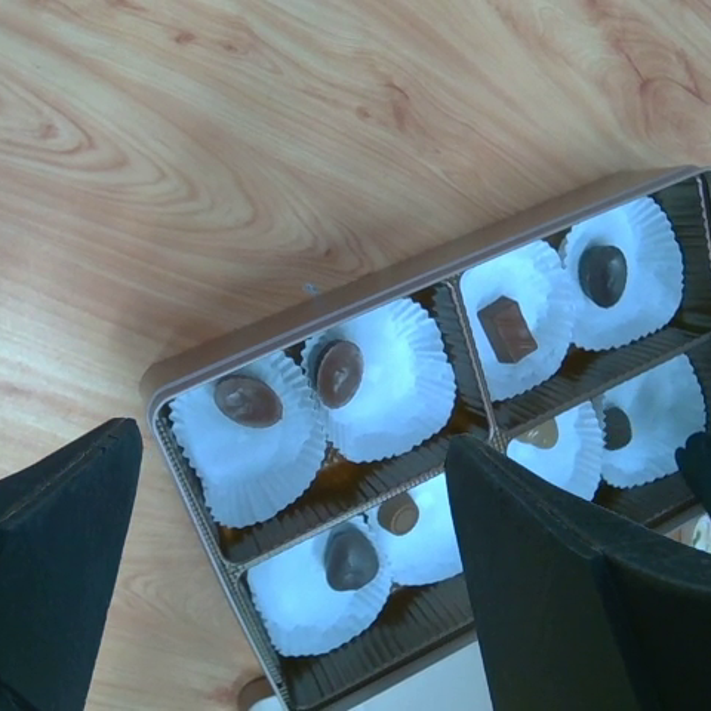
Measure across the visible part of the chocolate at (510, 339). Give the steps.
Actual size ≈ 3.8 cm
Edges: (493, 302), (521, 361)
Size in pixels = √((521 - 493)² + (361 - 302)²) = 65 px
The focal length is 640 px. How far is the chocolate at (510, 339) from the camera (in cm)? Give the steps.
Distance from the camera = focal length × actual size / size in pixels = 640 × 3.8 / 65 = 37.4 cm
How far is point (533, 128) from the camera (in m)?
0.360
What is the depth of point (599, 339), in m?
0.383
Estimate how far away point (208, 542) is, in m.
0.300
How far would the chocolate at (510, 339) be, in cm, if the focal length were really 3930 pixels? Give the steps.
Distance from the camera = focal length × actual size / size in pixels = 3930 × 3.8 / 65 = 229.8 cm
